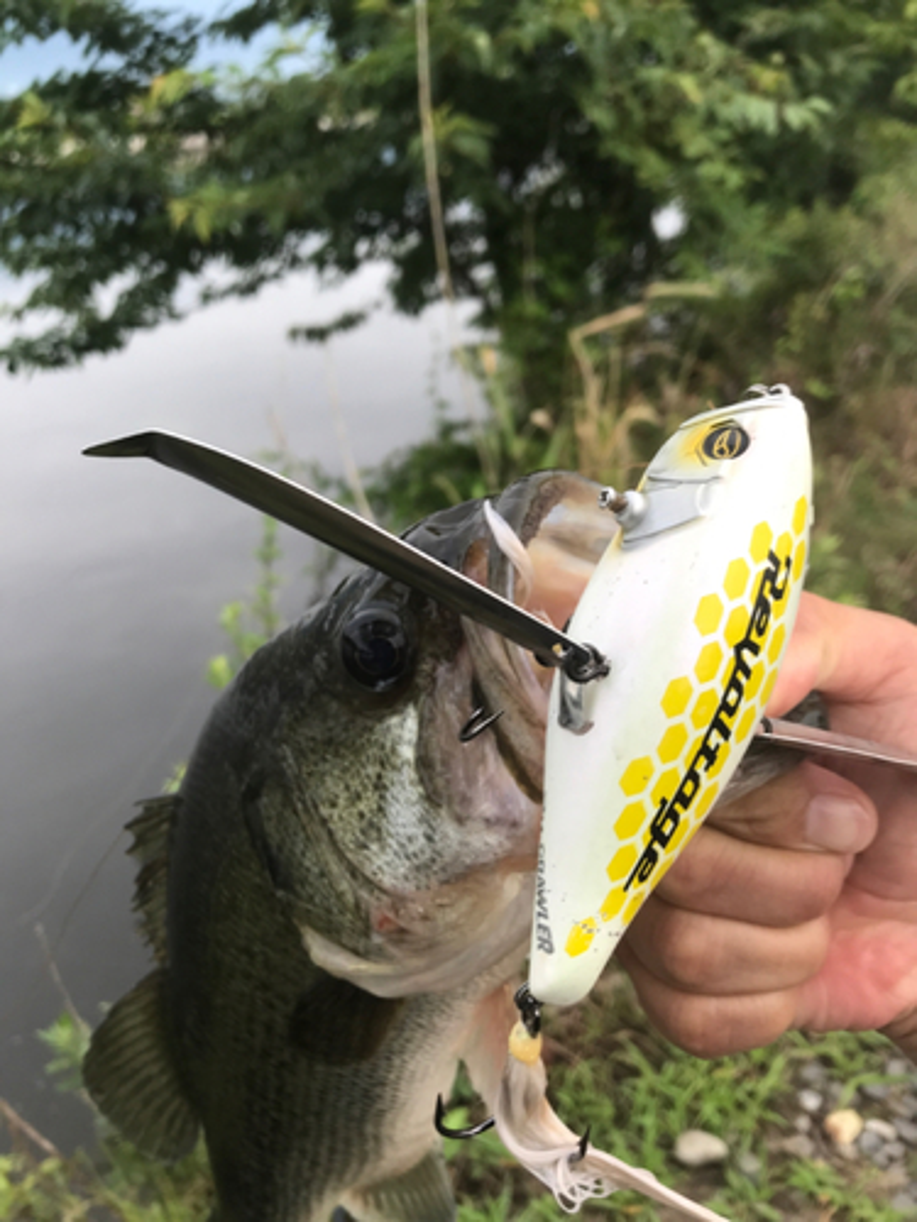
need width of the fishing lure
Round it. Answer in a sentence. The real-world width of the fishing lure is close to 0.03 m.
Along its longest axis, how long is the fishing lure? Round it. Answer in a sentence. The physical length of the fishing lure comes to roughly 0.10 m.
